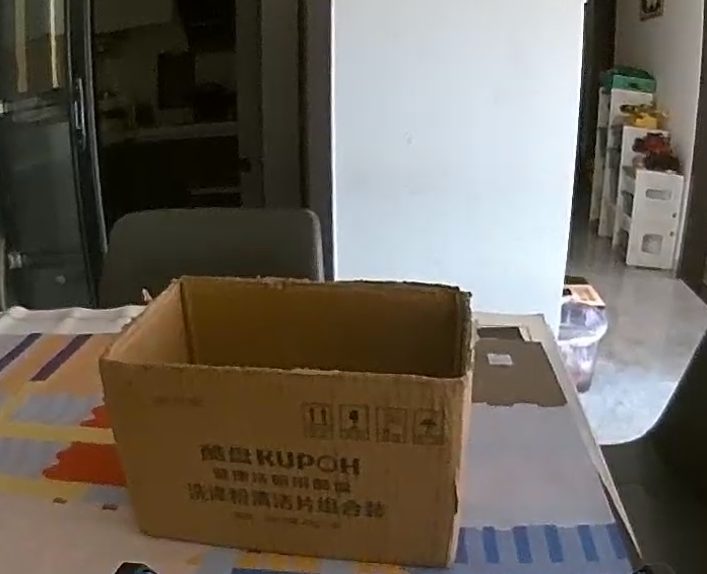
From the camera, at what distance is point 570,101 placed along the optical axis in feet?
4.625

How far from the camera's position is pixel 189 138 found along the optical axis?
3507 mm

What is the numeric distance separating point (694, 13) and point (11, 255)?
11.770ft

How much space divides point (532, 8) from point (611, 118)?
2.838 m

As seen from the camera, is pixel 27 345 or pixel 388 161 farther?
pixel 388 161

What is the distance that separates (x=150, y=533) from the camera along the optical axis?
418 millimetres

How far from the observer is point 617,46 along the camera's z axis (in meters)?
4.416

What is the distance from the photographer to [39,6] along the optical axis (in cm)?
159.3

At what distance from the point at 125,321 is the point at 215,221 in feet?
0.744

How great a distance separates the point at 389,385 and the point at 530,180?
1.261 metres

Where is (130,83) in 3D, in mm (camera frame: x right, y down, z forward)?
(-1401, -1318, 3654)

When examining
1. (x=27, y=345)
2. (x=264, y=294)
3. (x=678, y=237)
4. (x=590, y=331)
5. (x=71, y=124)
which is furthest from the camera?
(x=678, y=237)

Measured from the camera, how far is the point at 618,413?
6.339 feet

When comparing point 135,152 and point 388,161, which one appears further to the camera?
point 135,152

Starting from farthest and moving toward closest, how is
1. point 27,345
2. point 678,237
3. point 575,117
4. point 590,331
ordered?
point 678,237, point 590,331, point 575,117, point 27,345

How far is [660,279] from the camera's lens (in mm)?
3298

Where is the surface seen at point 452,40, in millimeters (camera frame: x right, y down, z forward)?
(223, -594, 1401)

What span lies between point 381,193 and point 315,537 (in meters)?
1.221

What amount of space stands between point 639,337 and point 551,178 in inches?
54.49

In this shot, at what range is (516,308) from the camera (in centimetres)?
159.8

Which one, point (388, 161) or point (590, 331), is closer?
point (388, 161)

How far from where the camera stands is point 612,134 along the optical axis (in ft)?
12.487

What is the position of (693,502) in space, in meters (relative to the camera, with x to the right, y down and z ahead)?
(0.483, 0.292, 0.757)
